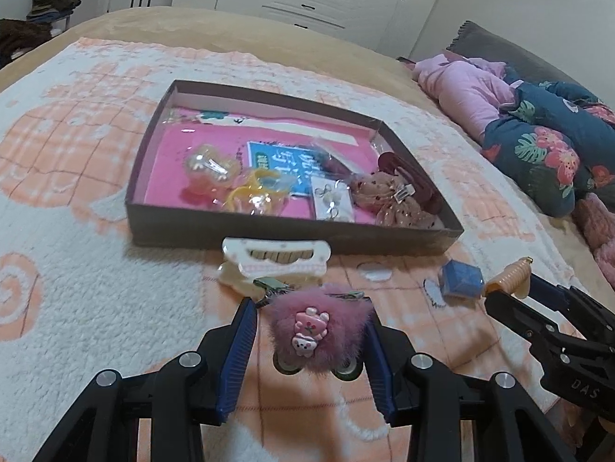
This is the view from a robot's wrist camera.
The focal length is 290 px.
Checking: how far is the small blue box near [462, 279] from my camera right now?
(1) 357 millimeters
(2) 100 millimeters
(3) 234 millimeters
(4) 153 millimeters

(3)

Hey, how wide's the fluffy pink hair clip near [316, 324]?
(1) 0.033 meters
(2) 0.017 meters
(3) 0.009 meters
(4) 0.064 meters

(1)

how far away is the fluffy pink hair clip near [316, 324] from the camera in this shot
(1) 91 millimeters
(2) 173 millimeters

(1)

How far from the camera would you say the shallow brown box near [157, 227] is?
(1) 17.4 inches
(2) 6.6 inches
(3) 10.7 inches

(2)

